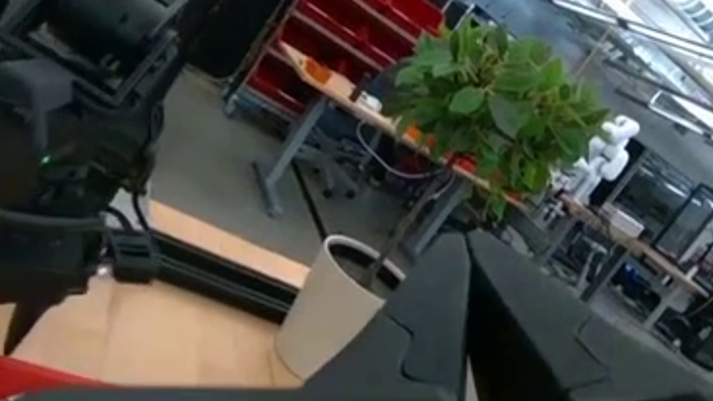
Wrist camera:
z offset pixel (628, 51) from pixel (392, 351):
5.12 meters
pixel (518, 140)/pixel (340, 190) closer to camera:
pixel (518, 140)
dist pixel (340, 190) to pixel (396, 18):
1.21 meters
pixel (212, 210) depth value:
3.08 meters
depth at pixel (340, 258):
0.70 meters
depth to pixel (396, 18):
3.73 meters
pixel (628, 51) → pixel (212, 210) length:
3.93 meters
